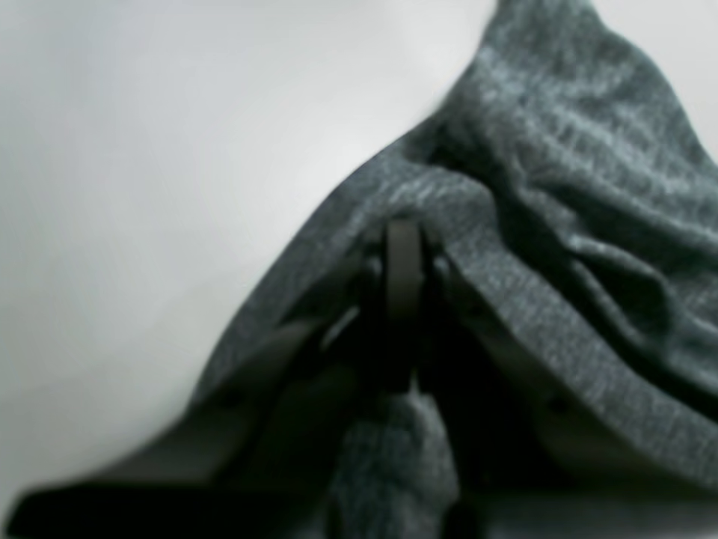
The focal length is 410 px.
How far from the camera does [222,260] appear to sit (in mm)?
128

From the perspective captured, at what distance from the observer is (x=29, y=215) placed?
0.391 feet

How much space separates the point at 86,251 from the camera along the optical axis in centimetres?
12.0

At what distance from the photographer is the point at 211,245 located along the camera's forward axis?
128 mm

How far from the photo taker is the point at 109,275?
0.395ft
